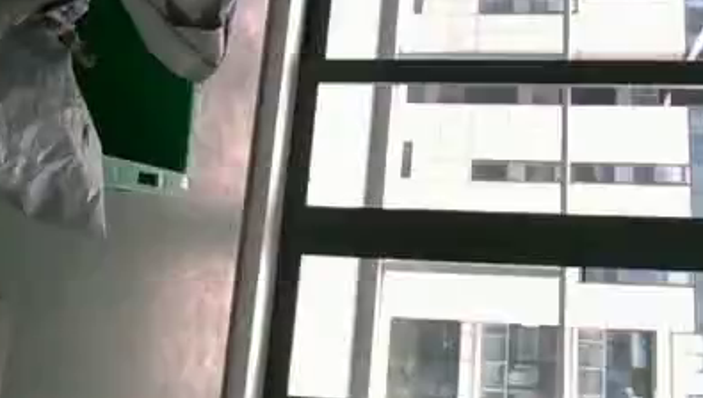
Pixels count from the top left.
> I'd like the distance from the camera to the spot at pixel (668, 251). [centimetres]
241.5 centimetres
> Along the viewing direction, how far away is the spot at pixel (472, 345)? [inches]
102.1 inches
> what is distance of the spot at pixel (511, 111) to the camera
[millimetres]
2693 millimetres
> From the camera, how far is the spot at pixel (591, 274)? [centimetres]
250.1 centimetres
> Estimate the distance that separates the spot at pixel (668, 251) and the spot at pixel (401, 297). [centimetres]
91.7 centimetres
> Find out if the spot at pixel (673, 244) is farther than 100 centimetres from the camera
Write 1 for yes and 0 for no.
1
